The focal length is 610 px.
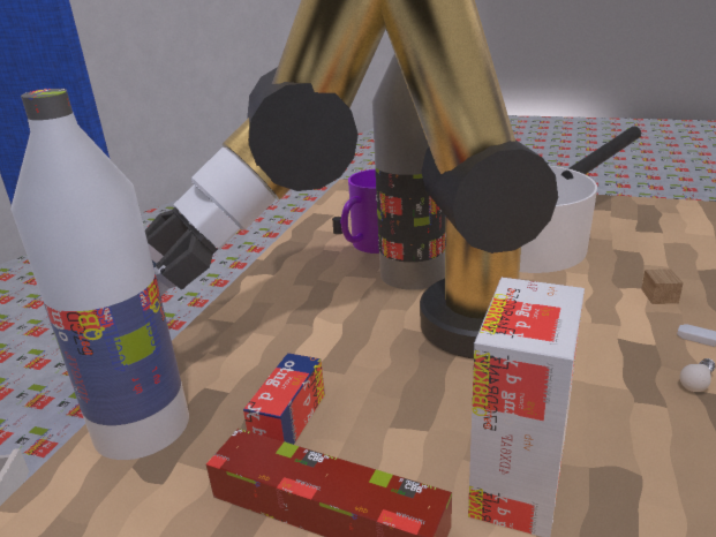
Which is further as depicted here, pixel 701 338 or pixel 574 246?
pixel 574 246

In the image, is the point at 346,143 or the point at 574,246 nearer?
the point at 346,143

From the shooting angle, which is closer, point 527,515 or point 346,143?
point 527,515

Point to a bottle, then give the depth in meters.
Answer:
(97, 284), 0.467 meters

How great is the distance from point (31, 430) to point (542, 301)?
75.99 inches

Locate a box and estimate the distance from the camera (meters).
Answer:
[286, 399], 0.534 meters

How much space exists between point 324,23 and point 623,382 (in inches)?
17.33

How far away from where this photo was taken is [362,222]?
86.7 centimetres

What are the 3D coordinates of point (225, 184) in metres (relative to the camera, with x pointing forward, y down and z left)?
(0.583, -0.080, 0.126)

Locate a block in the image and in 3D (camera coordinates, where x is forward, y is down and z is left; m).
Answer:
[662, 286], at (0.706, 0.021, -0.357)

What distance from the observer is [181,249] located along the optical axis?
58.4 centimetres

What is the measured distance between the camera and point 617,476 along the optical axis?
0.49 m

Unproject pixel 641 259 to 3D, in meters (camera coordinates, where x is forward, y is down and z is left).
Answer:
(0.818, -0.012, -0.385)

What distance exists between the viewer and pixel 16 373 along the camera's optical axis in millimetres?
2182

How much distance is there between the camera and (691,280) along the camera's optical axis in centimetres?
76.1

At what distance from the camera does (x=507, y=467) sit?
0.43 meters

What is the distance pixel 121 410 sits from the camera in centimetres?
52.0

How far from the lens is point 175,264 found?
22.21 inches

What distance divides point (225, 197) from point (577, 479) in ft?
1.31

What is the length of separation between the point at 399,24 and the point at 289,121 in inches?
5.23

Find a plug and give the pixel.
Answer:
(702, 335)
